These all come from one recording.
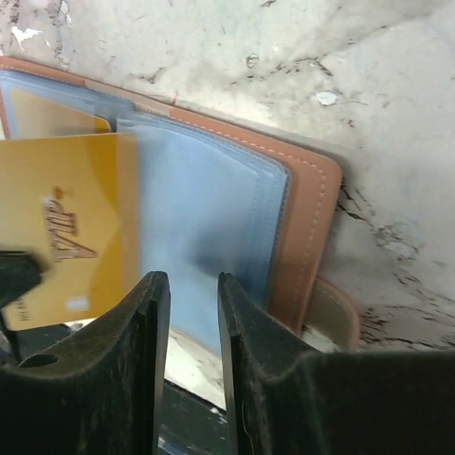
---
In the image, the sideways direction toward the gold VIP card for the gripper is left.
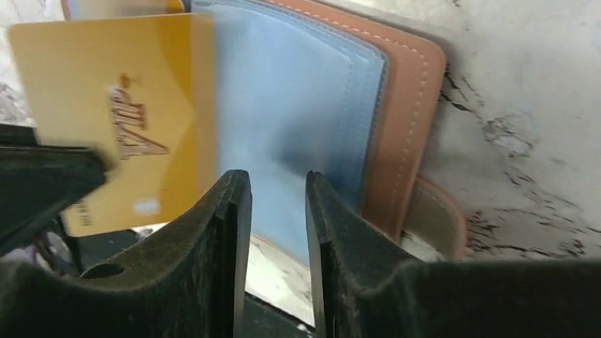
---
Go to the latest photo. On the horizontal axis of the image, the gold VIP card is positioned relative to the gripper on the left.
